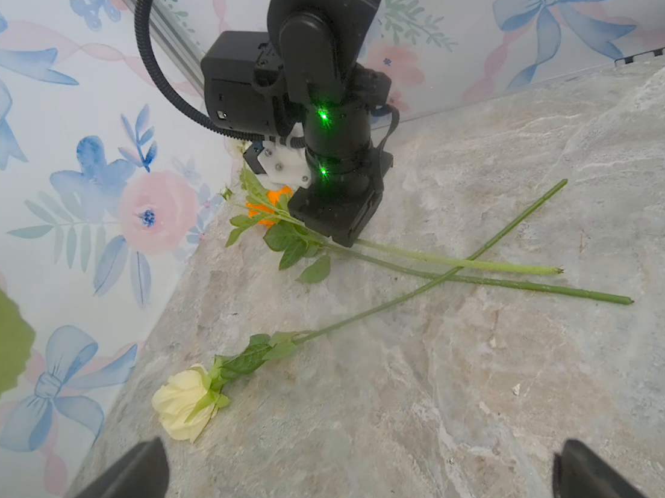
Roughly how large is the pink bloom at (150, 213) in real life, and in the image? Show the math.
True size ≈ 12.9 cm
Edge pixels: (120, 219), (197, 204)
Size in pixels = √((197 - 120)² + (219 - 204)²) = 78 px
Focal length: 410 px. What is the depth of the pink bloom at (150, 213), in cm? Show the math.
Depth = focal length × true size / size in pixels = 410 × 12.9 / 78 = 67.8 cm
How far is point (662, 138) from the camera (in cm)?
40.4
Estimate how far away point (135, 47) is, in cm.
66.1
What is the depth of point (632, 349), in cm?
31.1
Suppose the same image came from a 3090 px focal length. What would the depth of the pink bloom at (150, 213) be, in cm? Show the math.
Depth = focal length × true size / size in pixels = 3090 × 12.9 / 78 = 511.0 cm
